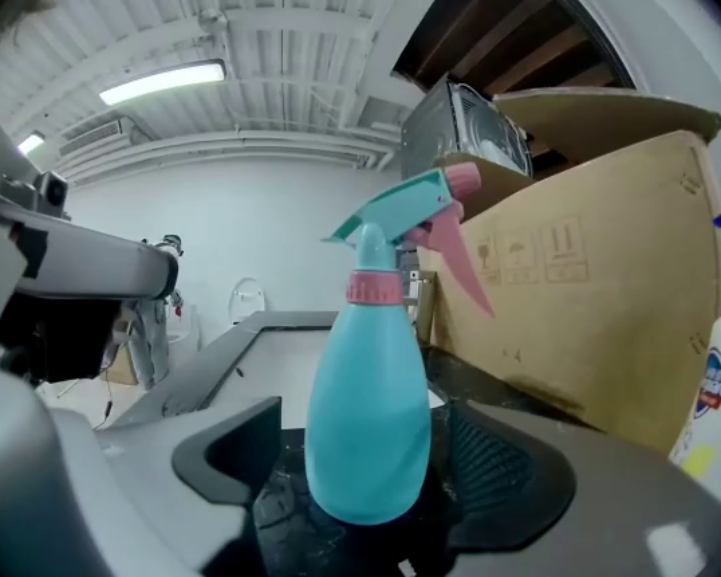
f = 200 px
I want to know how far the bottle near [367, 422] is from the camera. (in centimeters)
9 centimeters
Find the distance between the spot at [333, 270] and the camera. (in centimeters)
240 centimeters
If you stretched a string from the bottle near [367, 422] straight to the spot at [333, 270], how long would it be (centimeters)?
236 centimeters
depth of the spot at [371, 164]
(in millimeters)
2439 millimeters
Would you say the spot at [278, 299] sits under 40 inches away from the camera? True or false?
false
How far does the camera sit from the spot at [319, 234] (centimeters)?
236 centimeters
